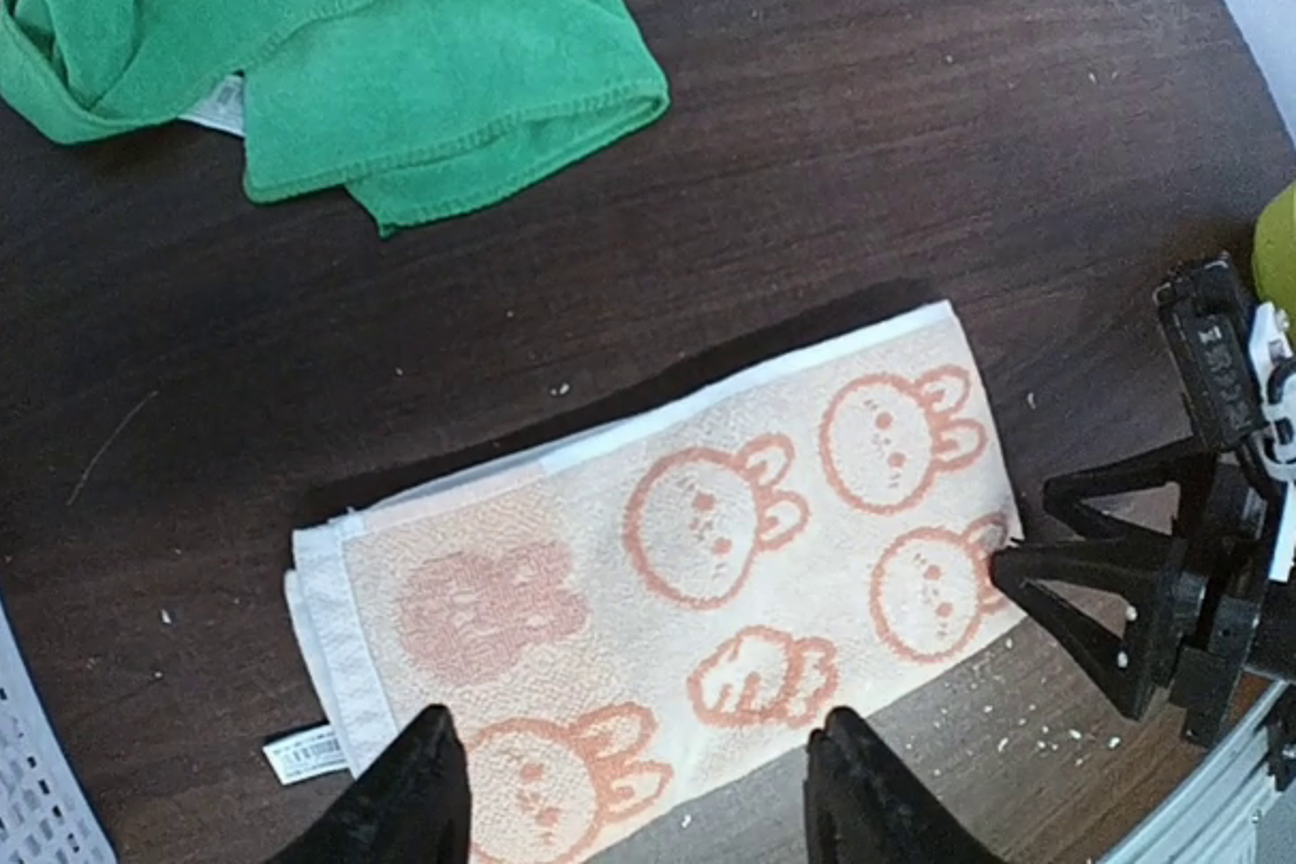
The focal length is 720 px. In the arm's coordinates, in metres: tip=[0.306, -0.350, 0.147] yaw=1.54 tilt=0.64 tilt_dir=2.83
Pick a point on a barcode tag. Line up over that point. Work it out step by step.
Barcode tag: pixel (304, 756)
Spot straight below the gripper: (557, 620)
Error right in the image: about -0.084 m
Error up in the image: about -0.055 m
Image right, in the arm's axes = (cos(yaw), sin(yaw)) = (cos(1.54), sin(1.54)) = (0.031, 1.000)
Image up, in the arm's axes = (-sin(yaw), cos(yaw)) = (-1.000, 0.031)
Move = error right * image right + error up * image up = -0.084 * (0.031, 1.000) + (-0.055) * (-1.000, 0.031) = (0.052, -0.086) m
Target = tip + move = (0.306, -0.350) + (0.052, -0.086) = (0.358, -0.436) m
Distance to move = sqrt(0.052^2 + (-0.086)^2) = 0.100 m
Lined up to begin with (within 0.02 m)? 0.100 >= 0.02, so no
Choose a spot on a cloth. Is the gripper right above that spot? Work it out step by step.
Cloth: pixel (638, 602)
Spot straight below the gripper: (557, 620)
Error right in the image: about 0.025 m
Error up in the image: about 0.006 m
Image right, in the arm's axes = (cos(yaw), sin(yaw)) = (cos(1.54), sin(1.54)) = (0.031, 1.000)
Image up, in the arm's axes = (-sin(yaw), cos(yaw)) = (-1.000, 0.031)
Move = error right * image right + error up * image up = 0.025 * (0.031, 1.000) + 0.006 * (-1.000, 0.031) = (-0.005, 0.025) m
Target = tip + move = (0.306, -0.350) + (-0.005, 0.025) = (0.301, -0.325) m
Distance to move = sqrt((-0.005)^2 + 0.025^2) = 0.025 m
Lined up (within 0.02 m)? 0.025 >= 0.02, so no
